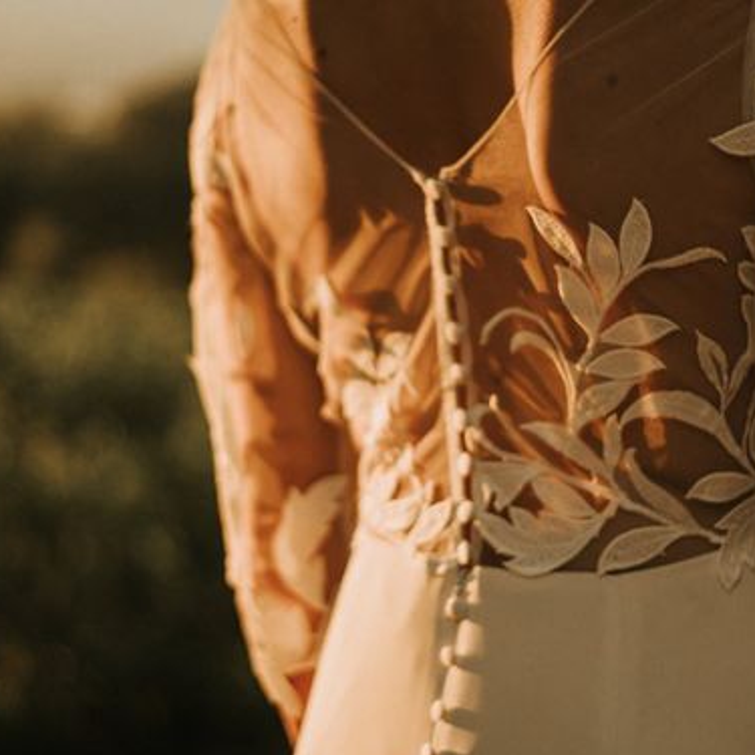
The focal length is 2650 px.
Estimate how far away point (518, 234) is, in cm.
153.6
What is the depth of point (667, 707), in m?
1.509
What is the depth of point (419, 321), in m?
1.618
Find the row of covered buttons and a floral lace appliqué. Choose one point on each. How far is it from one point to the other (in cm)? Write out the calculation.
Row of covered buttons: at (462, 470), depth ~ 158.7 cm
Floral lace appliqué: at (607, 417), depth ~ 153.1 cm
Offset in the image plane ~ 8.8 cm
Depth offset = 158.7 - 153.1 = 5.6 cm
Total distance = sqrt(offset in the image plane**2 + depth offset**2) = sqrt(8.8**2 + 5.6**2) = 10.4 cm
